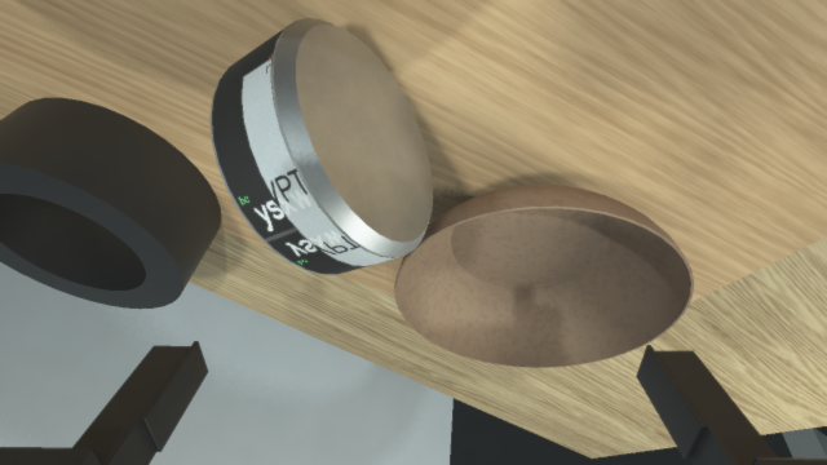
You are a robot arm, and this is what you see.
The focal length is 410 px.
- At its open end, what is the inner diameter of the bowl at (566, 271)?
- approximately 13 cm
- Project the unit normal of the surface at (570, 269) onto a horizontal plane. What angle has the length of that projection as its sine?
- approximately 0 deg
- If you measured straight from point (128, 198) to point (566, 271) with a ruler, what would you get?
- approximately 23 cm
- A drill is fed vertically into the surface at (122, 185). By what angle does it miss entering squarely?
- approximately 90 deg
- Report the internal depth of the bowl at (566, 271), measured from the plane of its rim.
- approximately 4 cm
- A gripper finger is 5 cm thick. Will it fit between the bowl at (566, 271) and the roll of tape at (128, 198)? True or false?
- true
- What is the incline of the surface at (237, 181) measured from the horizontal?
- approximately 34 deg
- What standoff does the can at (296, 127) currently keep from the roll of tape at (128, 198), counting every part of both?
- approximately 9 cm
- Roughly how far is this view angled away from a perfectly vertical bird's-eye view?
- approximately 48 deg
